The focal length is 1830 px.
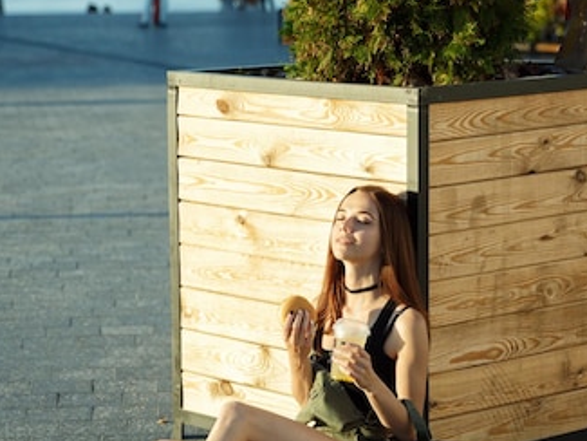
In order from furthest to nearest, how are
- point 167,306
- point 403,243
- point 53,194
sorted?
point 53,194 > point 167,306 > point 403,243

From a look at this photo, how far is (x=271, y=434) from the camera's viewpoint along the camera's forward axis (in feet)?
15.9

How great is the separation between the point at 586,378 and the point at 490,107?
1.01 metres

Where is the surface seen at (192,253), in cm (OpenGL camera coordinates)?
(-33, -11, -600)

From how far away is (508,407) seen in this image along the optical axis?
5.66m

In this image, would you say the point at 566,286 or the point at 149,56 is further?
the point at 149,56

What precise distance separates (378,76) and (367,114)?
0.95ft

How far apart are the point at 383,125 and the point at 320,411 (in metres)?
0.88

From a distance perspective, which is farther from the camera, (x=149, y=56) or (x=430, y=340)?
(x=149, y=56)

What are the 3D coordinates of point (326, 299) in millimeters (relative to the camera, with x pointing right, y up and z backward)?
(95, -229, -5335)

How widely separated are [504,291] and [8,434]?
70.9 inches

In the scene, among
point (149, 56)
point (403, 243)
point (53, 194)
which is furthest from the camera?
point (149, 56)

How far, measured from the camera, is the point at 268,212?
5.74 m

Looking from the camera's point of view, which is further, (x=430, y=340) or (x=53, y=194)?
(x=53, y=194)

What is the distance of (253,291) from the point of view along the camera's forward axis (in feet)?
19.1

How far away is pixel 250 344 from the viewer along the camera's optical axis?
19.2 feet

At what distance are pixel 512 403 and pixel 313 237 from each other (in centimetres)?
80

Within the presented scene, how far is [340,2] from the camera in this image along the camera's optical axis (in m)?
5.62

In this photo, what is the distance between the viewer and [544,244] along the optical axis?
568 centimetres

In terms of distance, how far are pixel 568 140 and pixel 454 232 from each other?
55 centimetres

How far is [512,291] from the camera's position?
5.61m

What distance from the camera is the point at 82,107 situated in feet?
56.1

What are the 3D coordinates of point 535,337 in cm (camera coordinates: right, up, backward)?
(75, -36, -569)
